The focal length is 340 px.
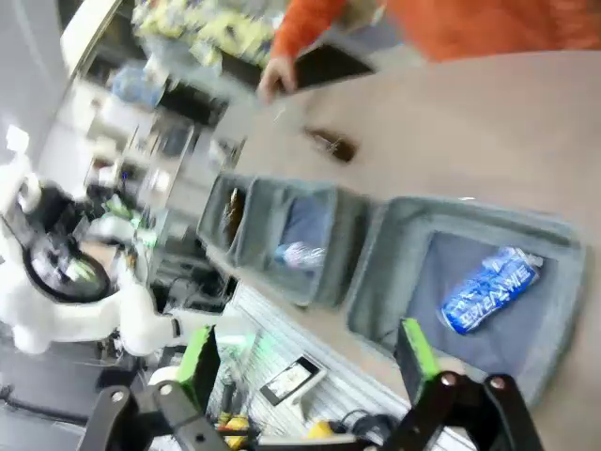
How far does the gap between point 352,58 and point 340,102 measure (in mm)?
486

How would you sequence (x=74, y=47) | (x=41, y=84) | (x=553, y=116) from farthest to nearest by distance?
1. (x=74, y=47)
2. (x=41, y=84)
3. (x=553, y=116)

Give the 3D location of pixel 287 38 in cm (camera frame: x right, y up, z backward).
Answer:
(-3.0, 45.5, -70.4)

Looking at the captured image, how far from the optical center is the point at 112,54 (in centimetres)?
440.0

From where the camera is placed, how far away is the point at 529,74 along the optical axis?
41.0 cm

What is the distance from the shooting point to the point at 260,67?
3.685ft

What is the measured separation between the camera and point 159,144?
2.420 meters

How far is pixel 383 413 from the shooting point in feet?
1.989

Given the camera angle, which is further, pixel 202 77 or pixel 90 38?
pixel 90 38

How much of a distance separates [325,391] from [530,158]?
2.139 ft

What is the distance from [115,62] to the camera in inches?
175.78

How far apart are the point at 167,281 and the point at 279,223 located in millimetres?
1908

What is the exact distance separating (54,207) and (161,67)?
106.5 cm

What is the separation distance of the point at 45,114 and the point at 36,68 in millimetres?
1284

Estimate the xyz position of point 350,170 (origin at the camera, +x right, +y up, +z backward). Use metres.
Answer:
(0.105, 0.129, -0.691)

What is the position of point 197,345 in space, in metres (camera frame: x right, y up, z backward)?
(-0.039, -0.043, -0.121)

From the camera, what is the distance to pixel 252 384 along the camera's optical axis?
0.966 meters

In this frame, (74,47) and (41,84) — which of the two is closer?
(41,84)

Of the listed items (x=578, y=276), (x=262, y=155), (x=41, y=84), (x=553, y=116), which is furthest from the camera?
(x=41, y=84)

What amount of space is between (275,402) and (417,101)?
71.1 cm

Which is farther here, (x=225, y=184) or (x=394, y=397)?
(x=225, y=184)

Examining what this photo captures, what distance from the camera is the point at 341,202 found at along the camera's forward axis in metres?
0.547

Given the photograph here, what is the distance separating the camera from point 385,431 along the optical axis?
0.567 meters
